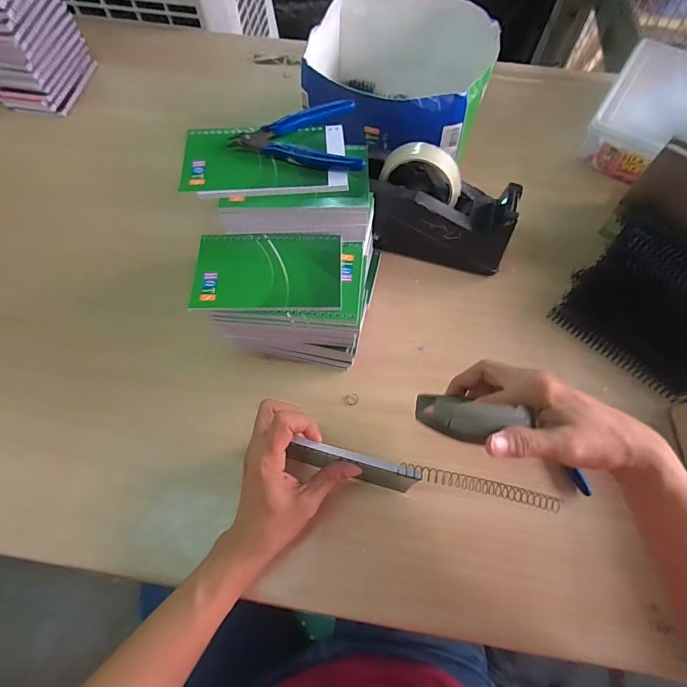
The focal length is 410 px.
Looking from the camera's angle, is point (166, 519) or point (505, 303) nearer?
point (166, 519)

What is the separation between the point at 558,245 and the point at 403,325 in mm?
245

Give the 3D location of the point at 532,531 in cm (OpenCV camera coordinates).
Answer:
(17.7, 17.7, 38.3)

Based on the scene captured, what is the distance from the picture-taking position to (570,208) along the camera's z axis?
1.843ft

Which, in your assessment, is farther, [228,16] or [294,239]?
[228,16]

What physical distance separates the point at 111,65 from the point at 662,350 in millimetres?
925

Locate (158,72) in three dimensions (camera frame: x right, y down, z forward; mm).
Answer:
(-326, -477, 718)

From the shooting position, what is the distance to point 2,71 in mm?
606

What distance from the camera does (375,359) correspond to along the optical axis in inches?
18.00

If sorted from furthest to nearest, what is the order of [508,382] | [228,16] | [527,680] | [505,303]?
1. [527,680]
2. [228,16]
3. [505,303]
4. [508,382]

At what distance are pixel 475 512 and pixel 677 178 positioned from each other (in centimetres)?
43.7

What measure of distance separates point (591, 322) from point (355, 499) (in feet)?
1.093

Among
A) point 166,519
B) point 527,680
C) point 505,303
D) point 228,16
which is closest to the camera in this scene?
point 166,519

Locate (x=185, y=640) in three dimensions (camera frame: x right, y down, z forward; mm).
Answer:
(-117, 220, 301)

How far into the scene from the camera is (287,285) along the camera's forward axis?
35.6 cm

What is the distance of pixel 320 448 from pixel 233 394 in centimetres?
14.5

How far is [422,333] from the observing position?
18.59 inches

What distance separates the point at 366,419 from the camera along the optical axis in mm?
426

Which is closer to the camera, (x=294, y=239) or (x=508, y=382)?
(x=508, y=382)

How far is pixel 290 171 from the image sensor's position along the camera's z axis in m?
0.359

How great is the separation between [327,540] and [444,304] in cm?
28.9

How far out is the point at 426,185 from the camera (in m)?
0.452

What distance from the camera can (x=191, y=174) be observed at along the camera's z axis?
0.362 metres
